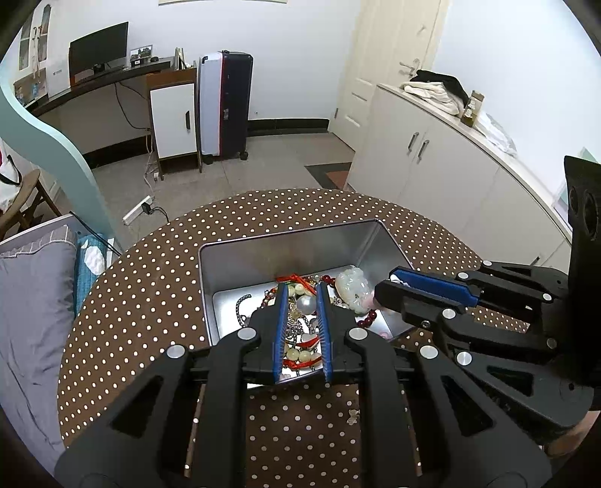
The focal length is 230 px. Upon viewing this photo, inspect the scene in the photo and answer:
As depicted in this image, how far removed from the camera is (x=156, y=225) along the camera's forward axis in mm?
1073

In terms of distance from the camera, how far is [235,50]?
1369mm

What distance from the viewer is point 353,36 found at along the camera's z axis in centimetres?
153.8

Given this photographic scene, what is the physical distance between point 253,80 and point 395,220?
192.5 cm

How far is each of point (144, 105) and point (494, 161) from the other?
2.213m

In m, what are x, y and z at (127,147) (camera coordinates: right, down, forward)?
(-1.474, -0.716, 1.452)

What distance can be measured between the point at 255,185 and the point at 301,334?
135.7 centimetres

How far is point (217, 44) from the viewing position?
1262 mm

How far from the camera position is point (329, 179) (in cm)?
161.8

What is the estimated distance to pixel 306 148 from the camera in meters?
1.918

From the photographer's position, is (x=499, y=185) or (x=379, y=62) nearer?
(x=499, y=185)

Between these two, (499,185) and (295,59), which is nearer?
(499,185)

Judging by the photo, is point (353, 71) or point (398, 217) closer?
point (398, 217)

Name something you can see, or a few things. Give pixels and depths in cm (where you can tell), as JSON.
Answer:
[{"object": "grey cushion", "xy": [30, 319]}, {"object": "small loose charm", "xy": [352, 416], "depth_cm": 13.0}, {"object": "silver metal tin", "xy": [293, 248], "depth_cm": 17.3}, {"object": "brown dotted tablecloth", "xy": [150, 300], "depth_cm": 16.5}]

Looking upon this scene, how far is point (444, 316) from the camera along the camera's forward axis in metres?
0.088

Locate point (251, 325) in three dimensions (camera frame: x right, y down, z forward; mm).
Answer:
(-20, 37, 86)

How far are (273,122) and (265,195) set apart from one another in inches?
78.78

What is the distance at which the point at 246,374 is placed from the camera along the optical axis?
0.063 metres
